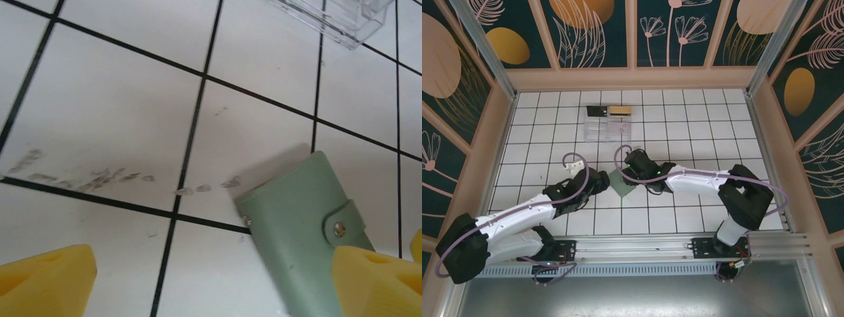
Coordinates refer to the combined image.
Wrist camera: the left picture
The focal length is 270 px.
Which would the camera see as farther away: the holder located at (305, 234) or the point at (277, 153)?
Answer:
The point at (277, 153)
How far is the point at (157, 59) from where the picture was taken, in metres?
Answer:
0.181 metres
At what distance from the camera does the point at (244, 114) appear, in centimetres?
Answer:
19.7 centimetres
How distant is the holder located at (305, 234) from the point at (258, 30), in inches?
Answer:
6.4 inches
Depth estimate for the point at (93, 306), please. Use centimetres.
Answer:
13.8 centimetres
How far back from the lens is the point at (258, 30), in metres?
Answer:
0.219 metres
